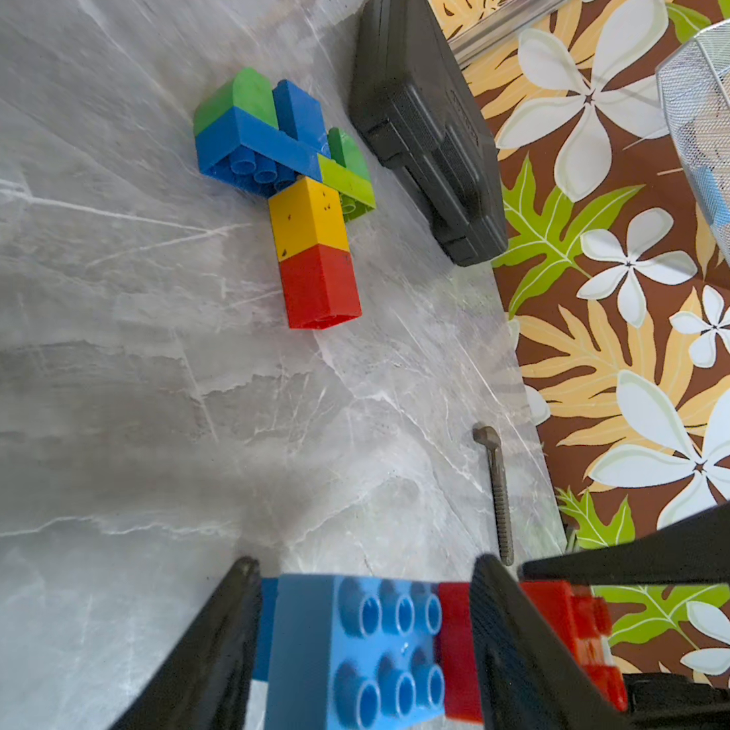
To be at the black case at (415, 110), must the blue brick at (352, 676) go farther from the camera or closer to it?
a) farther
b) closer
a

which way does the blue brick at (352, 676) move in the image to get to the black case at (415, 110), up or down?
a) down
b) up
b

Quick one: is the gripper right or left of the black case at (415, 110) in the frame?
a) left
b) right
a

